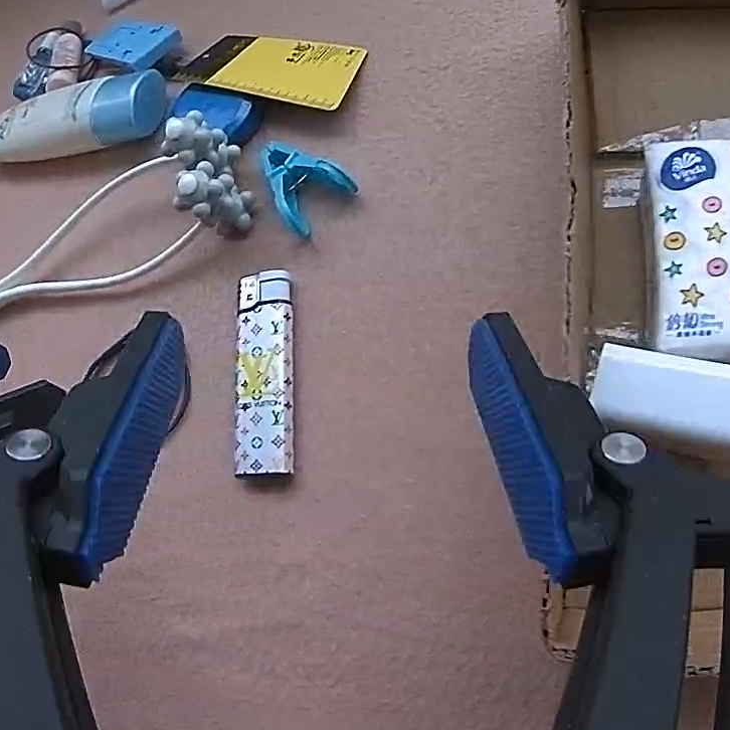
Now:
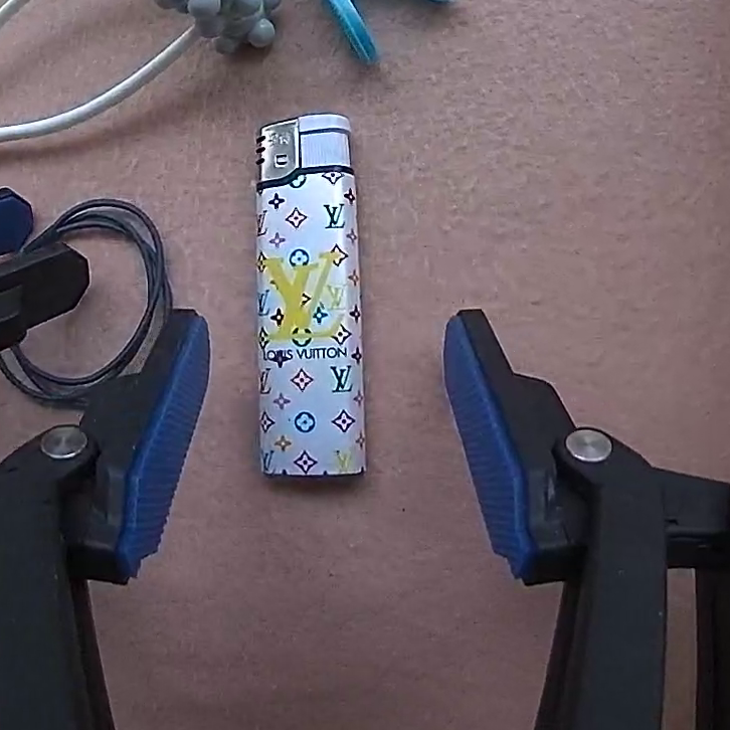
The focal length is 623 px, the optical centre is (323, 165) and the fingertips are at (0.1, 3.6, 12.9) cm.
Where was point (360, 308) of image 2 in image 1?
[291, 380]
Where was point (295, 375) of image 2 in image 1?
[252, 416]
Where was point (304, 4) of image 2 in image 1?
[269, 201]
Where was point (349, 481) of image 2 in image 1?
[286, 482]
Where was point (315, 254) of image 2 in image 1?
[265, 349]
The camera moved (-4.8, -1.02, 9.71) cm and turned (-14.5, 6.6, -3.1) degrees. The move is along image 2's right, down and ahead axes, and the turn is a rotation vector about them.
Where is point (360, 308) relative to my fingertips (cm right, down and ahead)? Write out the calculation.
In image 1: (291, 380)
Lens distortion: small
With the camera's turn undone = (291, 380) rotated by (14.5, -6.6, 3.1) degrees = (214, 212)
Shift in x = 214 - 360 = -146 px
Pixels from centre = 214 - 323 = -109 px
Depth = (focal length * move right - pixels from centre * move ahead) / shift = (623 * (-4.8) - (-109) * 9.71) / (-146) = (-2990.4 - (-1058.39)) / (-146) = -1932.01 / (-146) = 13.2 cm
Right of the camera = (x - centre x) * depth / focal length = (360 - 323) * 13.2 / 623 = 0.8 cm
Down from the camera = (y - centre y) * depth / focal length = (308 - 165) * 13.2 / 623 = 3.0 cm
From the fingertips = (right, down, depth) - fingertips = (0.8, 3.0, 13.2) - (0.1, 3.6, 12.9) = (0.7, -0.6, 0.3) cm
Between the fingers? yes
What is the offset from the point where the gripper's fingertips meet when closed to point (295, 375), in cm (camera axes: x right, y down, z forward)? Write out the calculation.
In image 1: (252, 416)
Lens distortion: too large to triangulate
Depth by eye ≈ 12.4 cm
Right of the camera ≈ -0.6 cm
Down from the camera ≈ 4.4 cm
From the fingertips = (right, down, depth) - fingertips = (-0.6, 4.4, 12.4) - (0.1, 3.6, 12.9) = (-0.7, 0.8, -0.5) cm
Between the fingers? yes
